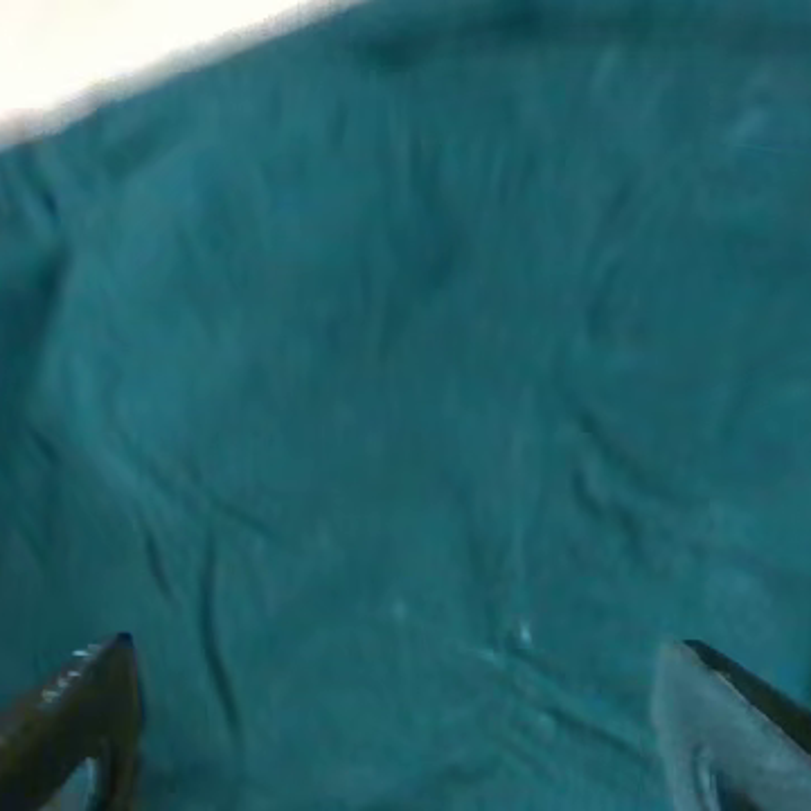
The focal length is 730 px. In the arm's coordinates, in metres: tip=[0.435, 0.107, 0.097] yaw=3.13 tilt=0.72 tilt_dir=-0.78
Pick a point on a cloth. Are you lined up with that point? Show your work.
Cloth: at (444, 339)
Where the gripper would land if it went straight down: (638, 563)
Gap right in the picture ≈ -0.056 m
Gap up in the picture ≈ 0.059 m
Picture right, in the arm's axes = (cos(yaw), sin(yaw)) = (cos(3.13), sin(3.13)) = (-1.000, 0.012)
Picture up, in the arm's axes = (-sin(yaw), cos(yaw)) = (-0.012, -1.000)
Move = gap right × picture right + gap up × picture up = -0.056 × (-1.000, 0.012) + 0.059 × (-0.012, -1.000) = (0.055, -0.060) m
New position = tip + move = (0.435, 0.107) + (0.055, -0.060) = (0.490, 0.047) m
Length of the move = √(0.055² + (-0.060)²) = 0.081 m
Lined up (within 0.02 m)? 0.081 ≥ 0.02, so no
